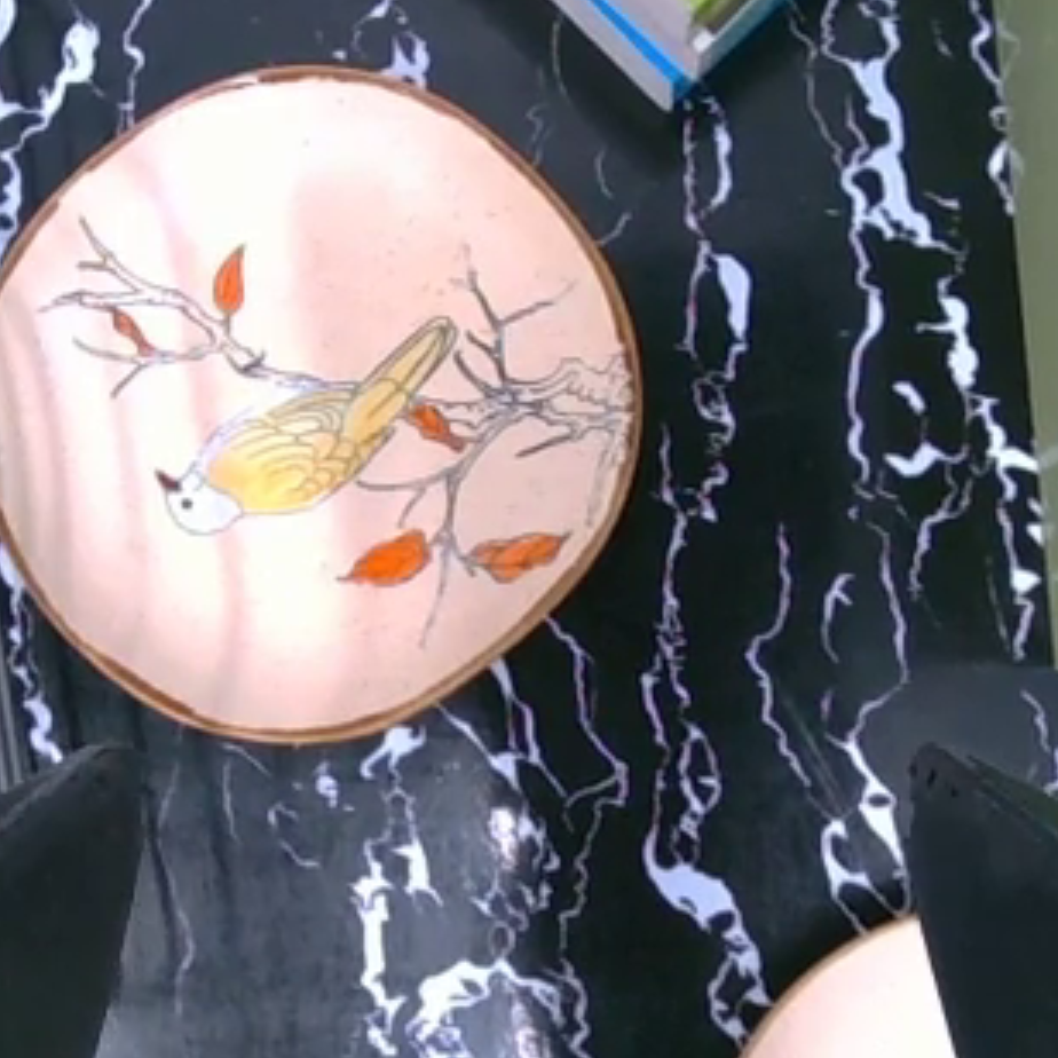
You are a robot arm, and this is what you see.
(1) the plate @ (300,352) how wide
A) 0.041 meters B) 0.195 meters C) 0.019 meters D) 0.090 meters
Solution: B) 0.195 meters
(2) How much distance separates the camera from the plate @ (300,352)?
A) 0.417 meters B) 0.911 meters
Solution: A) 0.417 meters
